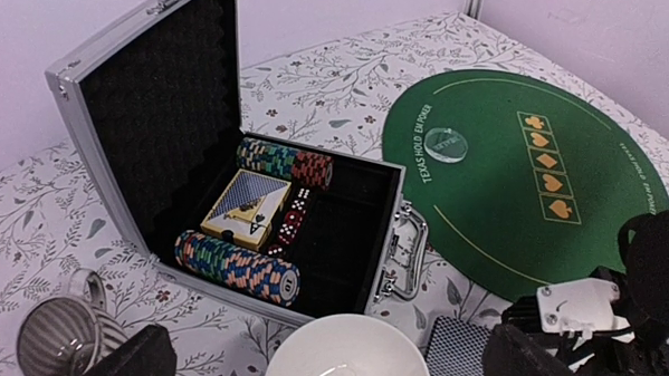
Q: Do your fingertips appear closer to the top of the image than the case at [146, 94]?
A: no
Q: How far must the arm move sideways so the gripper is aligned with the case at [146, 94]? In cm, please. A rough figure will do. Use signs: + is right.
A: -14
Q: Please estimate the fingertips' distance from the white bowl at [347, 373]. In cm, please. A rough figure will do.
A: 22
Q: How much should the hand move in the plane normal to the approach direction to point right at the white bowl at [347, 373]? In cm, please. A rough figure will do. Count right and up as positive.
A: (1, -19)
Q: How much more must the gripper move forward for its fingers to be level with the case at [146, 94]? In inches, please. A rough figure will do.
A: 8
